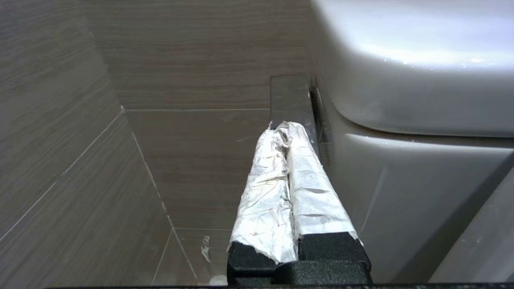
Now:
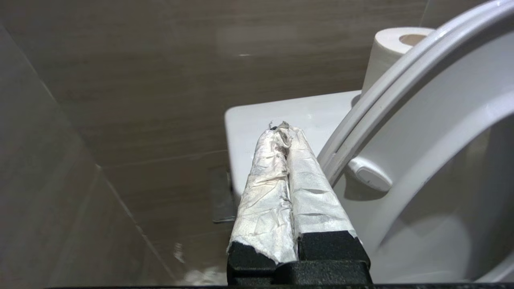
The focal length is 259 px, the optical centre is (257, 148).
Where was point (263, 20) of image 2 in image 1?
out of view
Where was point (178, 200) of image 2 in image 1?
[214, 176]
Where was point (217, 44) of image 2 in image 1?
out of view
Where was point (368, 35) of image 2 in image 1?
out of view
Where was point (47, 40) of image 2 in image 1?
out of view
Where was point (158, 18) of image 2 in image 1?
out of view
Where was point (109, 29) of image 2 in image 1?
out of view
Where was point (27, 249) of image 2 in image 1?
out of view
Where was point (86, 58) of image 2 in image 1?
out of view
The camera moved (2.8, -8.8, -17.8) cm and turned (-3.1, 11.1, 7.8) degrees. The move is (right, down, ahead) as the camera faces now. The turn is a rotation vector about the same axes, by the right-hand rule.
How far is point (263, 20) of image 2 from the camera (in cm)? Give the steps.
Same point in image 1: out of view, so can't triangulate
Depth by eye ≈ 41.8 cm
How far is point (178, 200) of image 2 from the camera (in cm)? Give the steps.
Same point in image 1: (214, 176)
Lens distortion: small
With the camera's turn undone = (214, 176) rotated by (3.1, -11.1, -7.8) degrees = (164, 172)
Shift in y = 172 − 200 = -28 px
Pixels from centre = 172 − 148 = 24 px
Depth = (focal length × move down − pixels from centre × move ahead) ÷ shift = (259 × (-8.8) − 24 × (-17.8)) ÷ (-28) = (-2279.2 − (-427.2)) ÷ (-28) = -1852 ÷ (-28) = 66.1 cm
